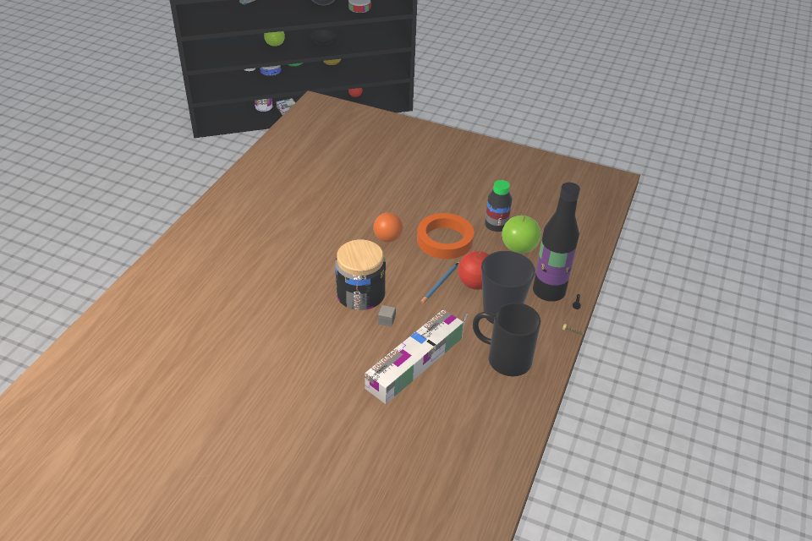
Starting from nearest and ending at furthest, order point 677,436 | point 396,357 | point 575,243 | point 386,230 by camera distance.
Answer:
1. point 396,357
2. point 575,243
3. point 386,230
4. point 677,436

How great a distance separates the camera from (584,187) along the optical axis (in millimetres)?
1698

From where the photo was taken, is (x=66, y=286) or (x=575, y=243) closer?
(x=575, y=243)

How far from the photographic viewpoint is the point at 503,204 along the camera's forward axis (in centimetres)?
153.8

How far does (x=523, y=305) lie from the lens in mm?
1299

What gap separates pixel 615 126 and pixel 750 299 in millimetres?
1043

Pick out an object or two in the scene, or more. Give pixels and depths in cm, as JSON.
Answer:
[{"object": "cup", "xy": [505, 274], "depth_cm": 140.5}, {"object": "ball", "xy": [388, 226], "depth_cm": 151.0}]

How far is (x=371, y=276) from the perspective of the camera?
136.2 centimetres

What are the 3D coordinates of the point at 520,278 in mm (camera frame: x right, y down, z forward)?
(198, 14, 1394)

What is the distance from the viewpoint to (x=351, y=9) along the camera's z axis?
3.102 meters

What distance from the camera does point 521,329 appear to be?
133.4 cm

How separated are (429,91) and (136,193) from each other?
1.326 meters

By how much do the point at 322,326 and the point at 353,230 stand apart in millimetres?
261

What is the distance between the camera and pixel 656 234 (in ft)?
9.365

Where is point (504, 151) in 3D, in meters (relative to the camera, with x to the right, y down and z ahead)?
(0.218, -0.263, 1.786)

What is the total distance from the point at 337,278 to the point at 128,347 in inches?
14.30

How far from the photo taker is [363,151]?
5.805ft

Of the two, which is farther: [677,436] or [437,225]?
[677,436]
